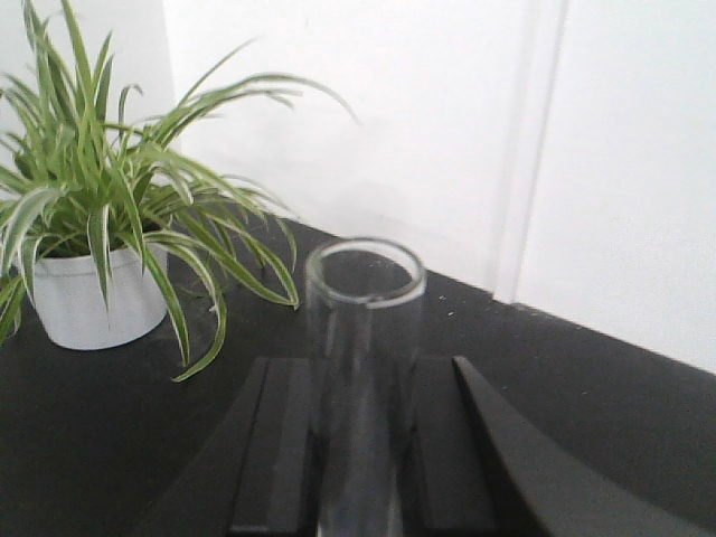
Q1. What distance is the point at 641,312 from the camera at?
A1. 669 mm.

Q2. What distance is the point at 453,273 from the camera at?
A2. 821 mm.

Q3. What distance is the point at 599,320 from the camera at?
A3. 706 mm.

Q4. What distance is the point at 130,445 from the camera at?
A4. 522 mm.

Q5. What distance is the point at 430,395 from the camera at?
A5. 105 mm.

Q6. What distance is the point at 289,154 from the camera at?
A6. 949 mm.

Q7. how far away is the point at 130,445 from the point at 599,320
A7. 559 mm.

